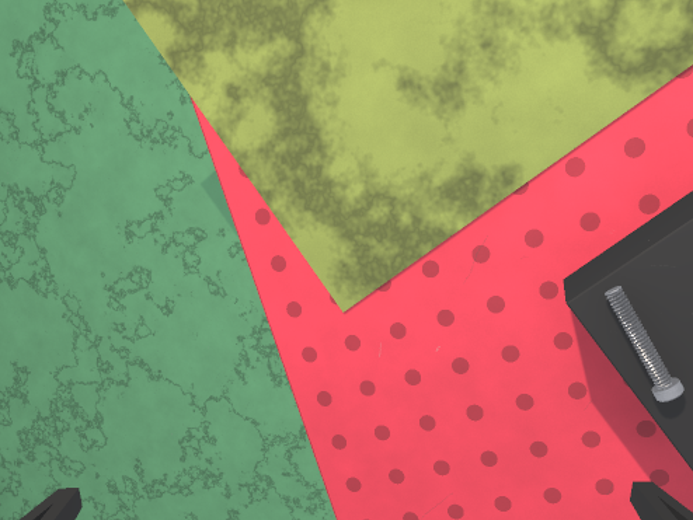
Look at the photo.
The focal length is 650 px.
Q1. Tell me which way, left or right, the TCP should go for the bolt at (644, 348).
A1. For the bolt at (644, 348), it's right.

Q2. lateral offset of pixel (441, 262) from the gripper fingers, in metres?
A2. 0.052 metres to the right, more or less.

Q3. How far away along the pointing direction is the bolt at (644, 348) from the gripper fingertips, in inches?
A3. Around 6.2 inches forward.

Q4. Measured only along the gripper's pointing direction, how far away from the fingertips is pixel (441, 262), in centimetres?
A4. Approx. 26.8 centimetres.

